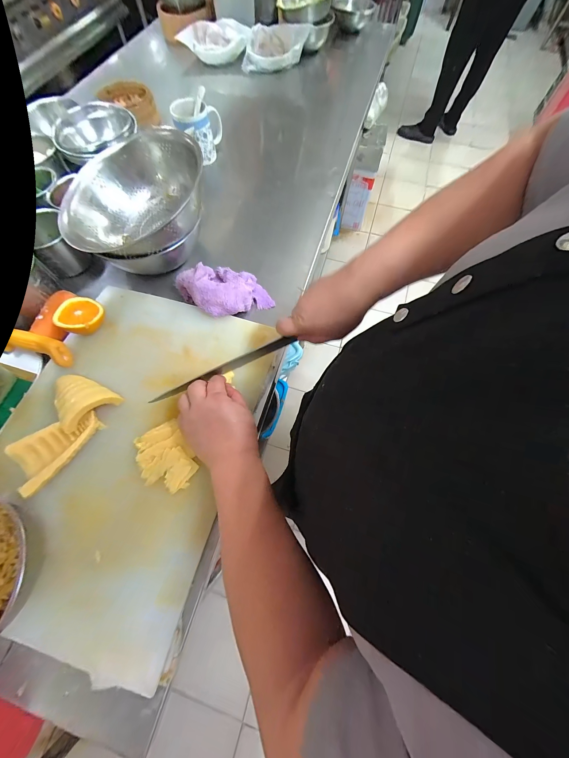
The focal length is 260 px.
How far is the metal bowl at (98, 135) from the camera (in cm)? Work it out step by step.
Edges: (57, 149), (126, 108)
Real span ≈ 17.4 cm
Span in pixels = √((126 - 57)² + (149 - 108)²) = 80 px
Distance = focal length · real span / span in pixels = 260 · 17.4 / 80 = 56.5 cm
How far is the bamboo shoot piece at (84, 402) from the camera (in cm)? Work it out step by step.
Edges: (62, 428), (119, 395)
Real span ≈ 9.7 cm
Span in pixels = √((119 - 62)² + (428 - 395)²) = 66 px
Distance = focal length · real span / span in pixels = 260 · 9.7 / 66 = 38.2 cm
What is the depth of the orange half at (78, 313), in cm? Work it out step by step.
Edges: (53, 315), (104, 315)
Real span ≈ 8.7 cm
Span in pixels = 104 - 53 = 51 px
Distance = focal length · real span / span in pixels = 260 · 8.7 / 51 = 44.4 cm
